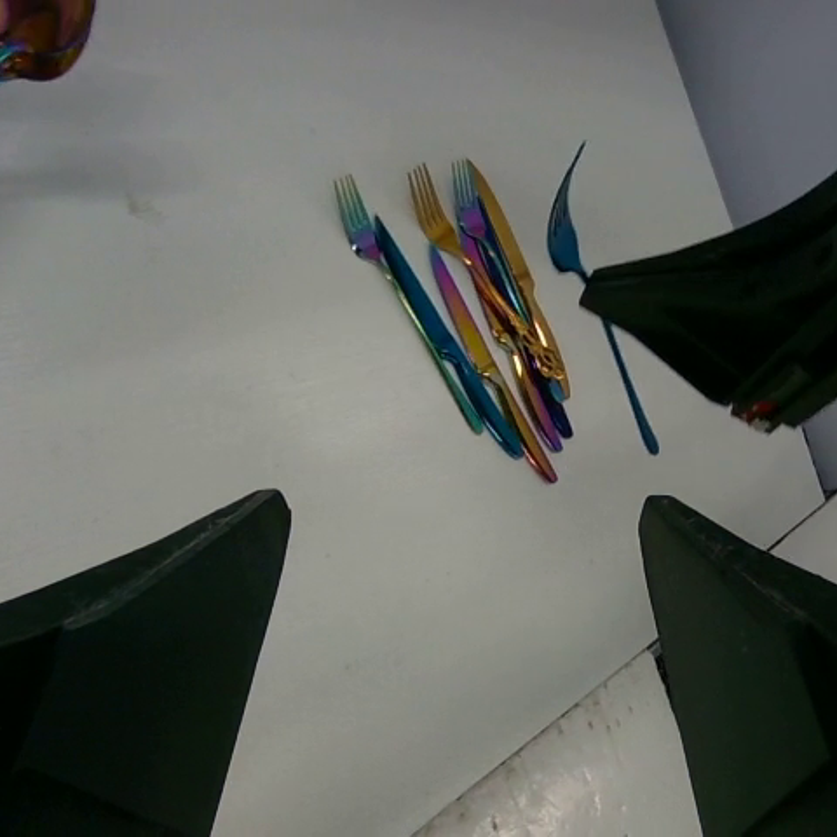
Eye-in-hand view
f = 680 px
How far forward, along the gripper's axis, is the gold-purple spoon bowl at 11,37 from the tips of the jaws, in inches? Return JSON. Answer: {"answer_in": 8.8}
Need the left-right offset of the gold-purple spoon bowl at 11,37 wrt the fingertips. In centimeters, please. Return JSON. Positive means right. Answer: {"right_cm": -19.6}
